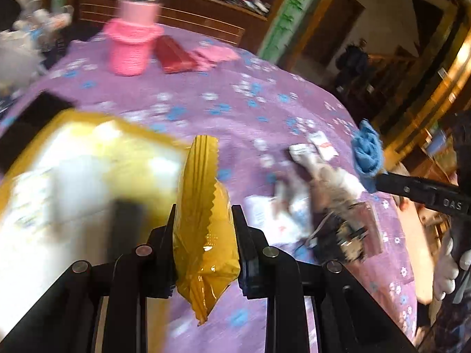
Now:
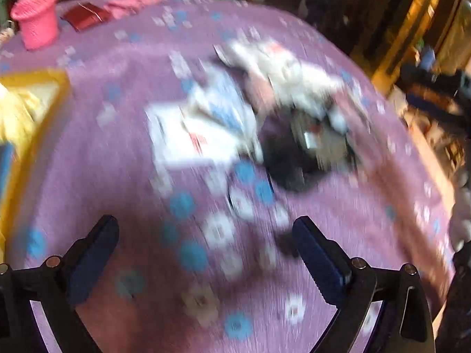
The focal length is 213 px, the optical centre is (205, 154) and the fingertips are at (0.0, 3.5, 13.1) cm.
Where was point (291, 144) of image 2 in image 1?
[333, 241]
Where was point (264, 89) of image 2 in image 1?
[322, 196]
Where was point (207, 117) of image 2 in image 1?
[289, 214]
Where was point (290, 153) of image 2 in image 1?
[331, 246]
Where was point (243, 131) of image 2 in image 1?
[307, 227]
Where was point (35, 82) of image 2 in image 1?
[155, 139]
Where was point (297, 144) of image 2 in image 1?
[336, 241]
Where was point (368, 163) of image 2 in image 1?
[369, 254]
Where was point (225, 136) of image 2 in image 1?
[295, 228]
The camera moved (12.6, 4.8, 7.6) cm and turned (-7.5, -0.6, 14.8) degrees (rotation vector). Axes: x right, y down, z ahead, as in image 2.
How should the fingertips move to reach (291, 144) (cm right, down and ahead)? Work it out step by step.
Same point in image 1: (333, 241)
Lens distortion: too large to triangulate
Depth ≈ 15.2 cm
Right of the camera ≈ 6.5 cm
Down from the camera ≈ -0.8 cm
Offset = (right, down, depth) - fingertips = (6.5, -0.8, 15.2) - (0.0, 3.5, 13.1) = (6.5, -4.3, 2.1) cm
Is that point where the fingertips would close? no
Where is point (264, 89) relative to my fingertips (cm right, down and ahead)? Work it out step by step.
Same point in image 1: (322, 196)
Lens distortion: too large to triangulate
Depth ≈ 21.0 cm
Right of the camera ≈ 6.2 cm
Down from the camera ≈ -6.9 cm
Offset = (right, down, depth) - fingertips = (6.2, -6.9, 21.0) - (0.0, 3.5, 13.1) = (6.2, -10.4, 7.9) cm
Is that point where the fingertips would close? no
